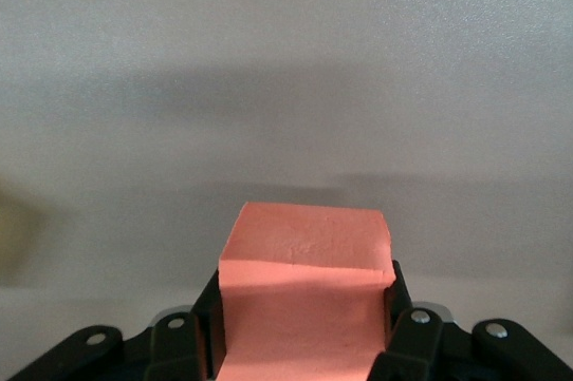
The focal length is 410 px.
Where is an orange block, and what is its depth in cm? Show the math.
Location: (306, 269)
Edges: (221, 292), (382, 295)
Size in pixels = √((382 − 221)² + (295 − 292)²) = 161 px
True size ≈ 5.2 cm
Depth = focal length × true size ÷ size in pixels = 410 × 5.2 ÷ 161 = 13.2 cm
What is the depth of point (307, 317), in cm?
13.1
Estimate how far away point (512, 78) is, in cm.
22.4
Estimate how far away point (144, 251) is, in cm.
25.1
